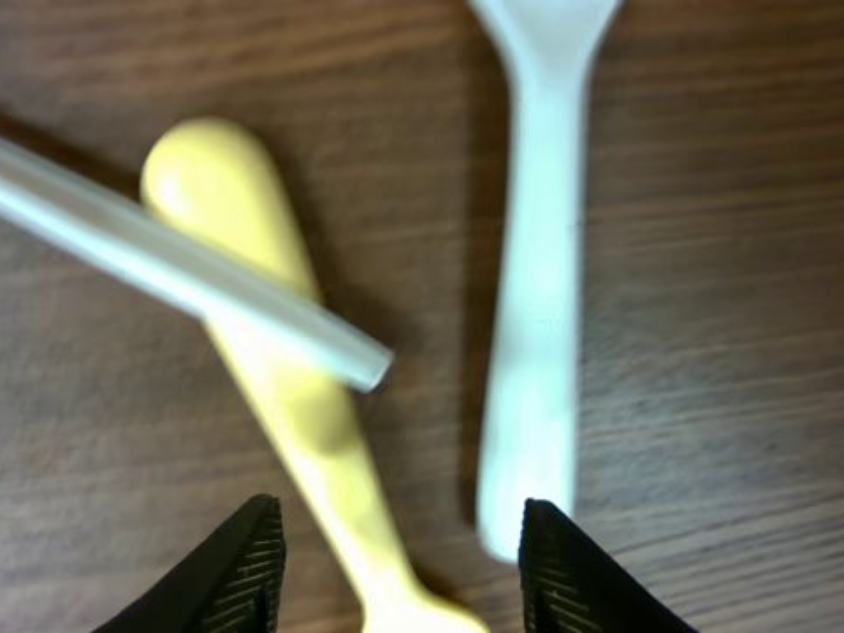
1. If someone at the camera is told to take the rightmost of the two, which do they pick, the cream spoon at (305, 396) or the white spoon handle at (535, 352)?
The white spoon handle.
2. A person stands opposite the camera, facing it. Is 'reach right from the white spoon handle at (535, 352)' the right advice for getting the cream spoon at (305, 396)?
Yes.
